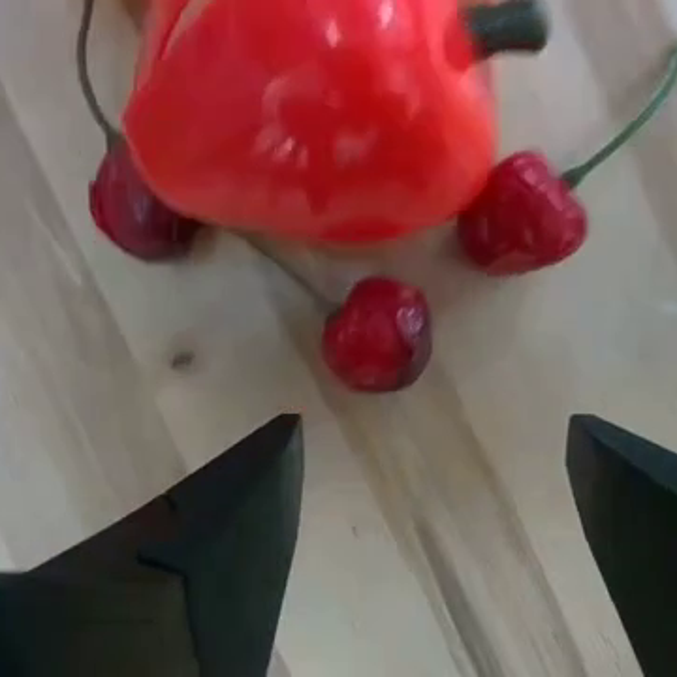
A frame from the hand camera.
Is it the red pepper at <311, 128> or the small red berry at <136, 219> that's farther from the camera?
small red berry
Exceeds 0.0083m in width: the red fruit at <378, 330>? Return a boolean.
True
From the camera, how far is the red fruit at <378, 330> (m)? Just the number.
0.110
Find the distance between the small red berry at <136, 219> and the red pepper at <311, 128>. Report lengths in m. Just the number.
0.049
